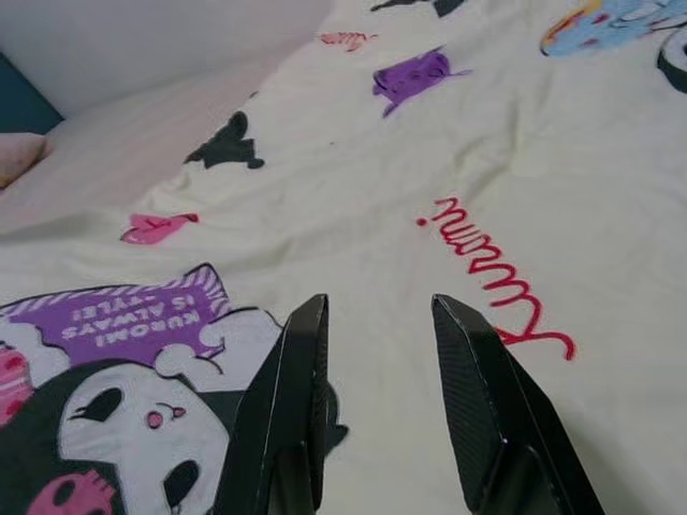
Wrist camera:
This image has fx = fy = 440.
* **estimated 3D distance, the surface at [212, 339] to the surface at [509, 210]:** 0.20 meters
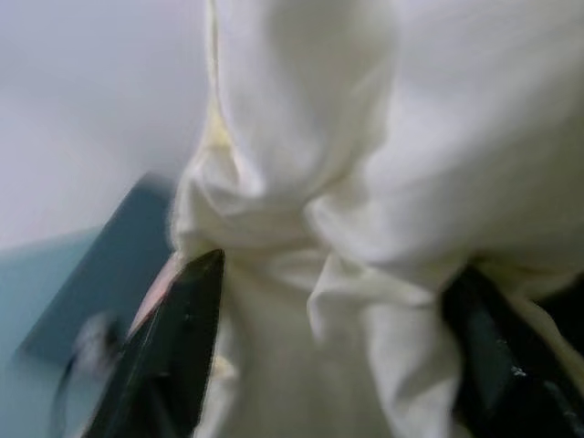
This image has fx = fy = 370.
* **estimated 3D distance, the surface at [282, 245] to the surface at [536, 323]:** 0.06 meters
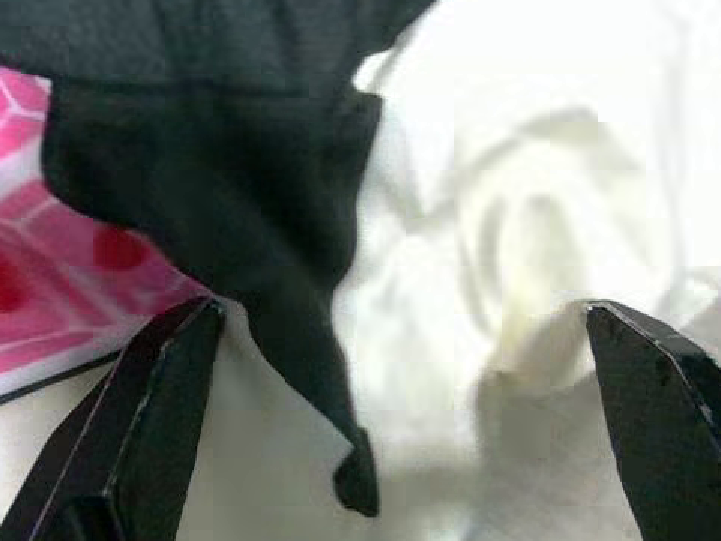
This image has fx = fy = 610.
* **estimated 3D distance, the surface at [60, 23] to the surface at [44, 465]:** 0.05 meters
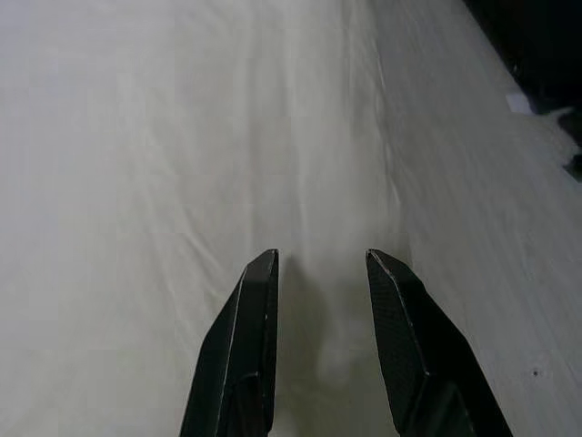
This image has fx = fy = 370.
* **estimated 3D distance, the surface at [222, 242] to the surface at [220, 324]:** 0.05 meters
